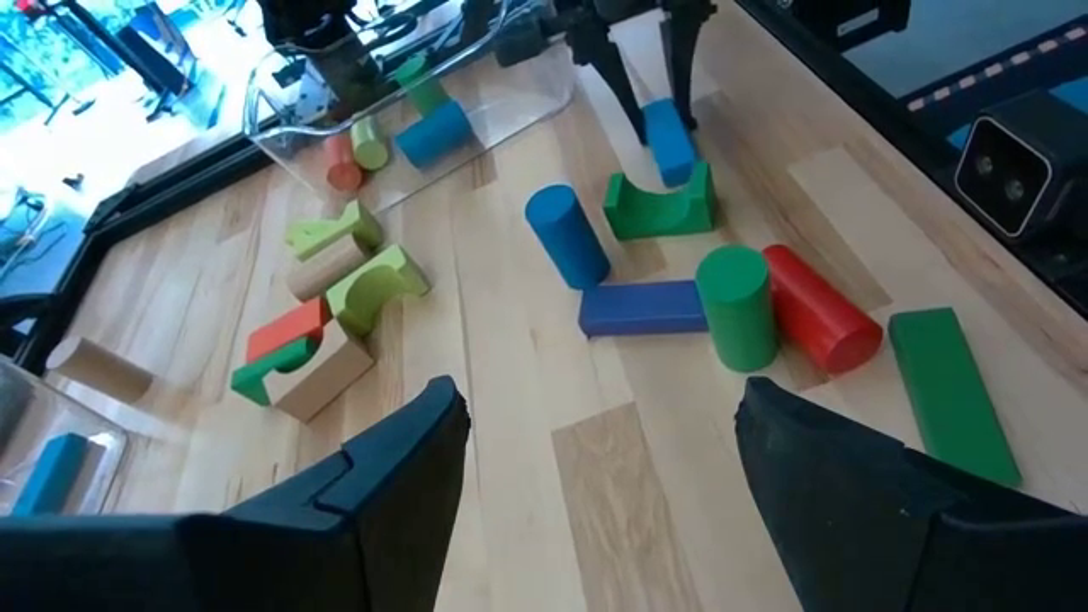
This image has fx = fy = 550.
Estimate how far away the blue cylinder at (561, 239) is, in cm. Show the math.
Actual size: about 2.8 cm
Endpoints: (544, 249), (589, 226)
Size in the image = sqrt((589 - 544)^2 + (249 - 226)^2) = 51 px
Distance from the camera = focal length * actual size / size in the image = 550 * 2.8 / 51 = 30.2 cm
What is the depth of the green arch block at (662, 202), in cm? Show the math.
Actual size: about 6.1 cm
Endpoints: (606, 210), (714, 195)
Size in the image = sqrt((714 - 606)^2 + (210 - 195)^2) = 109 px
Distance from the camera = focal length * actual size / size in the image = 550 * 6.1 / 109 = 30.8 cm
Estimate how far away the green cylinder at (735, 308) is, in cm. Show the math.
Actual size: about 2.6 cm
Endpoints: (706, 316), (770, 300)
Size in the image = sqrt((770 - 706)^2 + (316 - 300)^2) = 66 px
Distance from the camera = focal length * actual size / size in the image = 550 * 2.6 / 66 = 21.7 cm
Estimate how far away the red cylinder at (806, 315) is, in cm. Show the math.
Actual size: about 2.9 cm
Endpoints: (788, 337), (831, 287)
Size in the image = sqrt((831 - 788)^2 + (337 - 287)^2) = 66 px
Distance from the camera = focal length * actual size / size in the image = 550 * 2.9 / 66 = 24.2 cm
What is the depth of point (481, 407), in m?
0.311
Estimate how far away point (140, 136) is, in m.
3.442
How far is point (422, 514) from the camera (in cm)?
7.8
